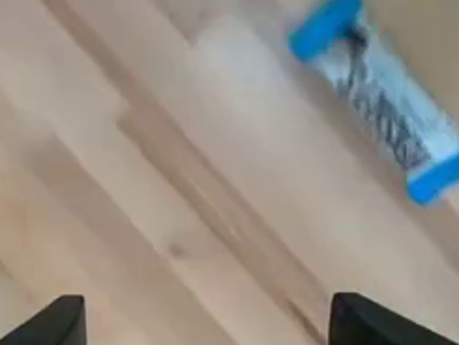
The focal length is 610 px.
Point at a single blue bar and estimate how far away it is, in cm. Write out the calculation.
Position in the image: (388, 98)
Endpoints: (314, 8), (452, 186)
Size in the image = sqrt((452 - 314)^2 + (186 - 8)^2) = 225 px
Physical size ≈ 9.6 cm
Depth = focal length * physical size / size in the image = 610 * 9.6 / 225 = 26.0 cm
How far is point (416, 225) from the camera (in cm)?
27.8
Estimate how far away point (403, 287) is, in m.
0.290
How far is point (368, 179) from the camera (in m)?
0.278
